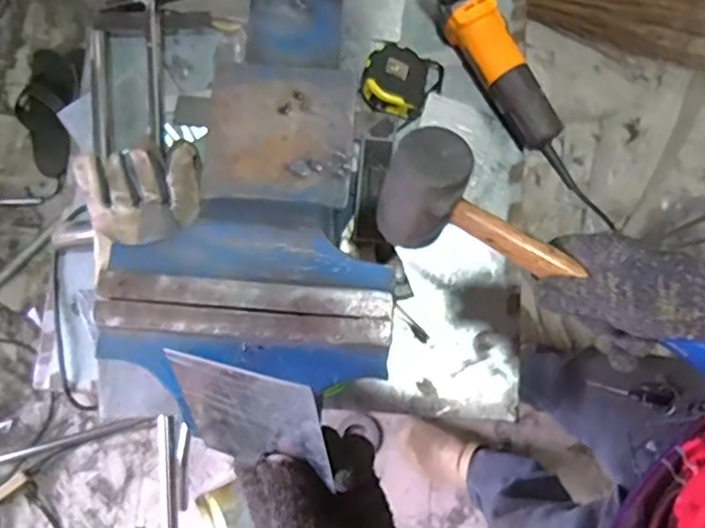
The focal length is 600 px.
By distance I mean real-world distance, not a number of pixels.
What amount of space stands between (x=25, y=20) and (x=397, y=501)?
1353mm

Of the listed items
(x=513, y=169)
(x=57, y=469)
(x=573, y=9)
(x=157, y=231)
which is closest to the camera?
(x=157, y=231)

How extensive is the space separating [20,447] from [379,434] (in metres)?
0.735

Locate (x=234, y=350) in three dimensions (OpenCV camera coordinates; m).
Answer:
(-0.103, 0.075, 0.520)

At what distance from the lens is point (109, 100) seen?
803 millimetres

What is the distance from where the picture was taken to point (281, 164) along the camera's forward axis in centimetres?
61.2

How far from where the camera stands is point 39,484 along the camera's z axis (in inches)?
47.81

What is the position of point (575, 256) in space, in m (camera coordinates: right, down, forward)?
(0.171, -0.006, 0.460)

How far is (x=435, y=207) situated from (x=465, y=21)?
414 millimetres

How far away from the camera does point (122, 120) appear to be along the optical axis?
0.808 meters

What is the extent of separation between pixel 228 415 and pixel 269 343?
0.378ft

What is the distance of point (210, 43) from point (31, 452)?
923mm

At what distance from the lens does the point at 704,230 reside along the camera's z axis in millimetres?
1279

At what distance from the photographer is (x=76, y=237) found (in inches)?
29.53

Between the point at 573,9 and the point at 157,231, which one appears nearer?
the point at 157,231

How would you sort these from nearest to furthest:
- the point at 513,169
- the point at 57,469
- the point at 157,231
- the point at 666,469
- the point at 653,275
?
the point at 653,275
the point at 666,469
the point at 157,231
the point at 513,169
the point at 57,469

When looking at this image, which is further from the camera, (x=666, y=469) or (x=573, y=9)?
(x=573, y=9)

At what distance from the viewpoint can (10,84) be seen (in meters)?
1.363

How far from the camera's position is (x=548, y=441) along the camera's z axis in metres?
1.248

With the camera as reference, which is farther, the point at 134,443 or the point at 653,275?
the point at 134,443

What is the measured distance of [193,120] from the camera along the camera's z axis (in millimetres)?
798

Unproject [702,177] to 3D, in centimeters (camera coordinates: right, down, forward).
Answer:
(78.3, -19.4, 134.3)

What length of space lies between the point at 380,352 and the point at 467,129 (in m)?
0.412
